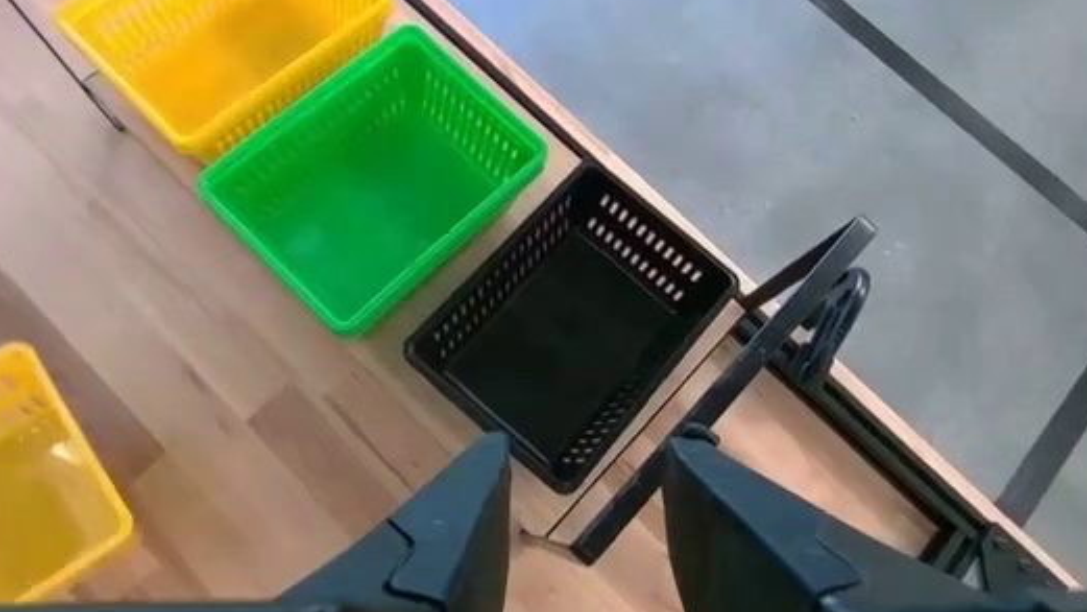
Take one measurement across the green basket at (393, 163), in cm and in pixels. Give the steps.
Real size ≈ 12.0 cm
Edges: (308, 96), (450, 255)
Size in the image = √((450 - 308)² + (255 - 96)²) = 213 px
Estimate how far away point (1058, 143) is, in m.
1.695
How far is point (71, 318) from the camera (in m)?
0.430
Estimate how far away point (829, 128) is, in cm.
160.9
